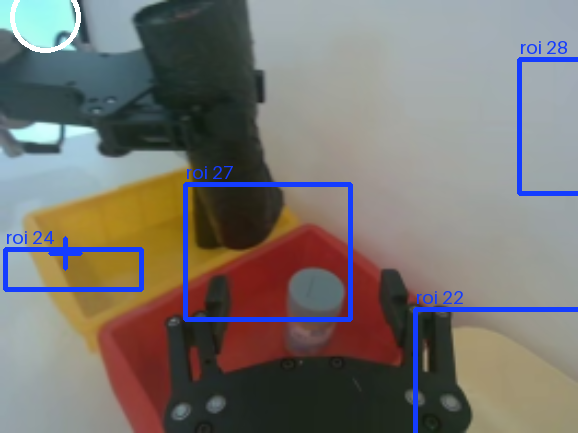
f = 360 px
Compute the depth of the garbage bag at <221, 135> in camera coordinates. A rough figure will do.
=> It's roughly 186 millimeters from the lens.
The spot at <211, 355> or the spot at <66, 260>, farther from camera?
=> The spot at <66, 260> is the farther one.
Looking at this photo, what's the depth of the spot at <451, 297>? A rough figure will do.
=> About 340 millimeters from the camera.
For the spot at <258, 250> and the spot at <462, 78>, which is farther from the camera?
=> The spot at <258, 250>.
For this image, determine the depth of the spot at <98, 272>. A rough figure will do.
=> The camera is 400 millimeters from the spot at <98, 272>.
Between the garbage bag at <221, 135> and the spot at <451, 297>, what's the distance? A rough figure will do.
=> Best guess: 274 millimeters.
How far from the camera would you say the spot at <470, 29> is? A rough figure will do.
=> The camera is 251 millimeters from the spot at <470, 29>.
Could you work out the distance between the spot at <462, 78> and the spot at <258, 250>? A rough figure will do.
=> Best guess: 235 millimeters.
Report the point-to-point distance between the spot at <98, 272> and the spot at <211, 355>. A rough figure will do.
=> Around 329 millimeters.
